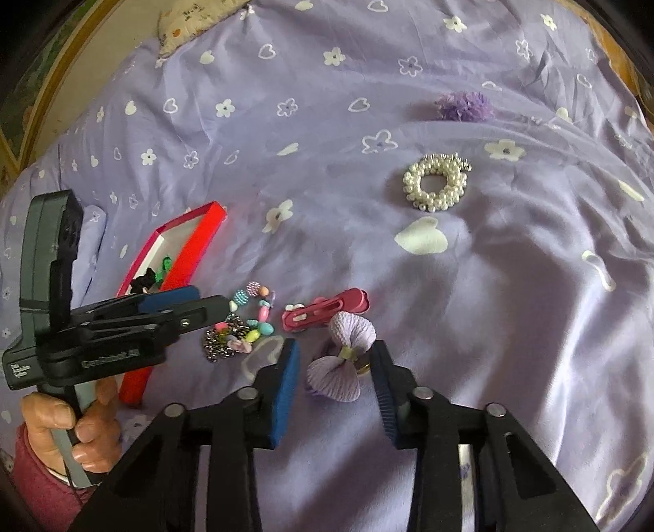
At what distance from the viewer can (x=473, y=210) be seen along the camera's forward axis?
0.162 meters

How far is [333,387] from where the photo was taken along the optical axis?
118 millimetres

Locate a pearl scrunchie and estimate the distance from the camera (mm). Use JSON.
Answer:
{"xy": [437, 181], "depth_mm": 189}

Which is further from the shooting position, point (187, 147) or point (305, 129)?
point (187, 147)

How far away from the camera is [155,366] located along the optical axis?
202 mm

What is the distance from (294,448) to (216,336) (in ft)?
0.395

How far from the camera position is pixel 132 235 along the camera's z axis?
18.98 inches

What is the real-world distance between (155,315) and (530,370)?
0.640 ft

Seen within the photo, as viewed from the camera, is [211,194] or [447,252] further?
[211,194]

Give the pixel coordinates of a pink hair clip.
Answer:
(327,310)

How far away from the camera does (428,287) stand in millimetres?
143

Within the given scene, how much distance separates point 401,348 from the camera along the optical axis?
12.9 cm

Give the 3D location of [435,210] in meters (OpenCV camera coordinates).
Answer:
(0.080, -0.054, 0.178)

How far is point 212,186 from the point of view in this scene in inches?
15.64

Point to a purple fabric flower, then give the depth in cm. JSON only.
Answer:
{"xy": [463, 106], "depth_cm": 21.8}

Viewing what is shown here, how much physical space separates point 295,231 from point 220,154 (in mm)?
356

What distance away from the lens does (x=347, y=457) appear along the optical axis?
0.326 ft

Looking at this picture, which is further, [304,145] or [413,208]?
[304,145]

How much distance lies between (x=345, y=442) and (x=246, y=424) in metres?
0.062

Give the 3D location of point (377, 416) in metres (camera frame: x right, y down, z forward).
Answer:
(0.022, 0.066, 0.108)

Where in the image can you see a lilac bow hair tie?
(343, 361)
